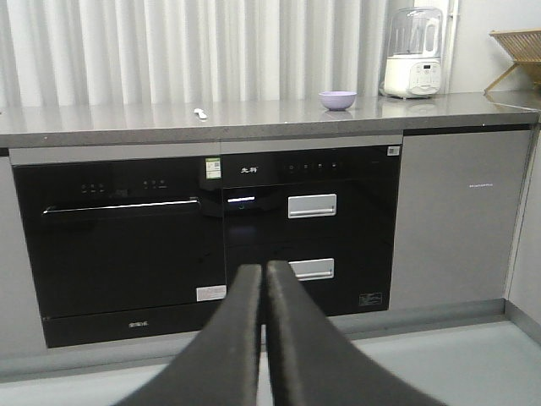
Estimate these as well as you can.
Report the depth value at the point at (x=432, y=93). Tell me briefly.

Looks like 174 centimeters.

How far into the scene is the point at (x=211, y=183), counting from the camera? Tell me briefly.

Roughly 128 centimeters from the viewpoint.

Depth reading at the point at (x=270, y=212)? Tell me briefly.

Somewhere near 134 centimeters.

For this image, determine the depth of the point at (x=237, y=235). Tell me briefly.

Approximately 135 centimeters.

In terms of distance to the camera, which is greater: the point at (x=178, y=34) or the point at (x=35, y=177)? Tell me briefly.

The point at (x=178, y=34), it's more distant.

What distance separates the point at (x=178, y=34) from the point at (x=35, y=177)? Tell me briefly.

roughly 86 centimeters

